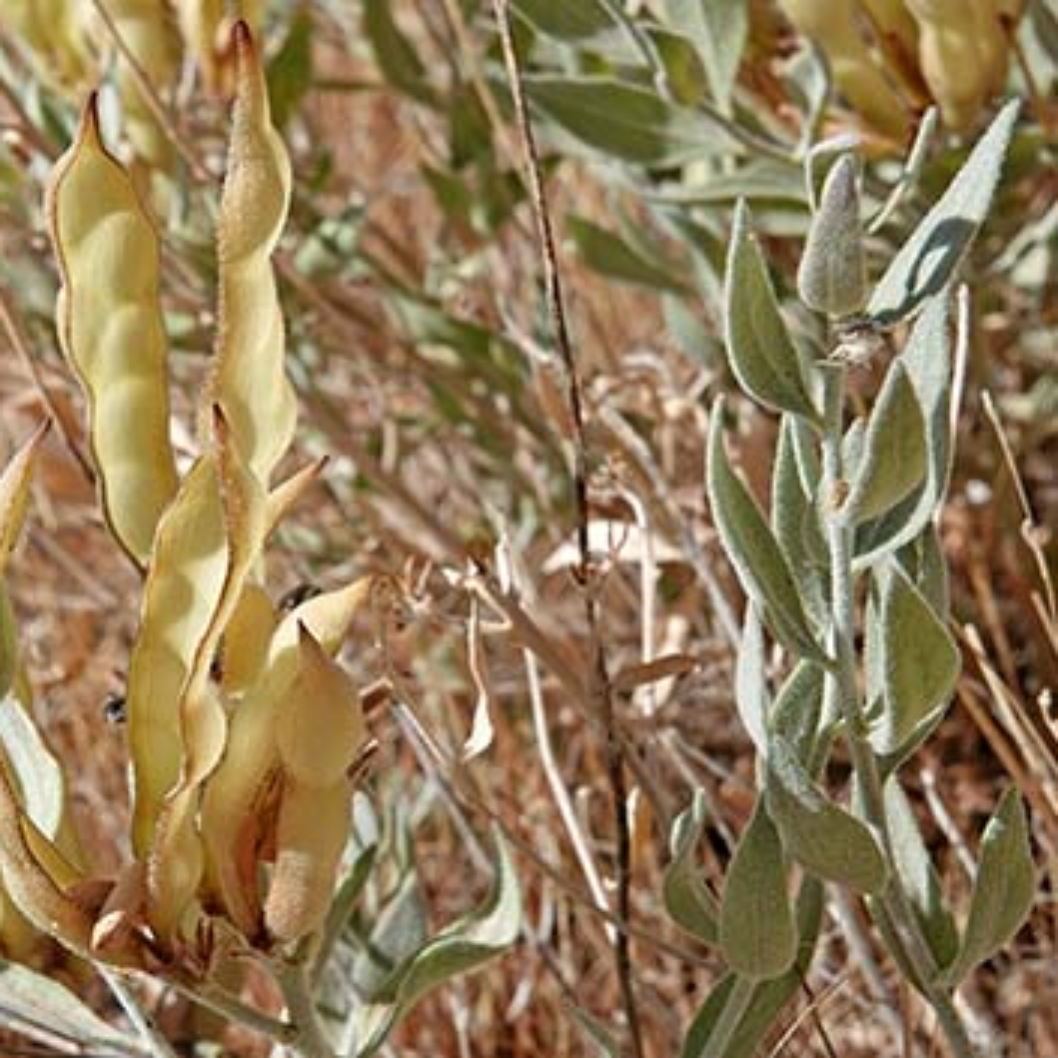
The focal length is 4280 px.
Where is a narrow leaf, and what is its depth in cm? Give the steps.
Pixel: (756, 549)
Opposite edges: (711, 415), (810, 657)
Size in pixels = sqrt((810 - 711)**2 + (657 - 415)**2) = 261 px
True size ~ 2.5 cm
Distance from the camera = focal length * true size / size in pixels = 4280 * 2.5 / 261 = 41.0 cm
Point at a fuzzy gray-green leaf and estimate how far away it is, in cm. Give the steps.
Pixel: (936, 436)
Opposite edges: (882, 558), (945, 298)
Size in pixels = sqrt((945 - 882)**2 + (558 - 298)**2) = 268 px
True size ~ 2.6 cm
Distance from the camera = focal length * true size / size in pixels = 4280 * 2.6 / 268 = 41.5 cm
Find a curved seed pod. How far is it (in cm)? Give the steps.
Pixel: (199, 690)
Opposite edges: (163, 936), (223, 415)
Size in pixels = sqrt((223 - 163)**2 + (936 - 415)**2) = 524 px
True size ~ 4.8 cm
Distance from the camera = focal length * true size / size in pixels = 4280 * 4.8 / 524 = 39.2 cm
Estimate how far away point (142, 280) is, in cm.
40.5
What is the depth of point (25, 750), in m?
0.45
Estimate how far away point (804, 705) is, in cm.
42.1
